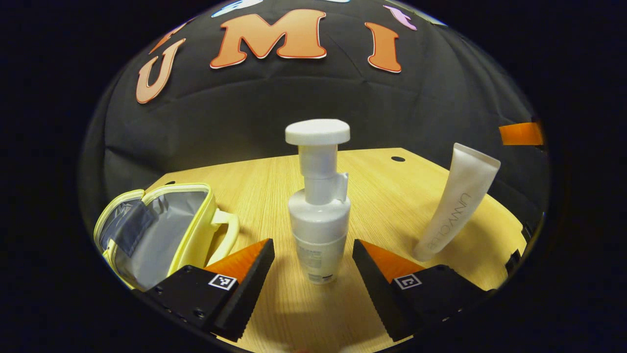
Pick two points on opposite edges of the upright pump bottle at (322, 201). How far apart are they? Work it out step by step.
Actual size ≈ 4.4 cm
Opposite edges: (288, 201), (350, 201)
Apparent size = 350 - 288 = 62 px
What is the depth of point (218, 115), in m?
0.407
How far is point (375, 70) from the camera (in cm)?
41.6
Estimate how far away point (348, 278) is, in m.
0.154
